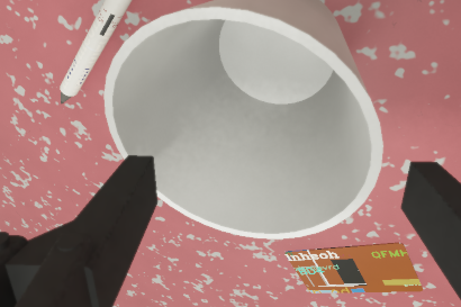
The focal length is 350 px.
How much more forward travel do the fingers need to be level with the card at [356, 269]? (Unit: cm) 9.8 cm along the approach axis.
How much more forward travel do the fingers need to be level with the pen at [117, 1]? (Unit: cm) 7.9 cm along the approach axis.
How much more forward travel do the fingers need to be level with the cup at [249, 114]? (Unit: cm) 7.0 cm along the approach axis.
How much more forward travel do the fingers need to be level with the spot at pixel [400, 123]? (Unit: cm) 6.7 cm along the approach axis.
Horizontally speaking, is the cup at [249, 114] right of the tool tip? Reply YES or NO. NO.
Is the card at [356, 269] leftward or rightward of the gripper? Going by the photo, right.
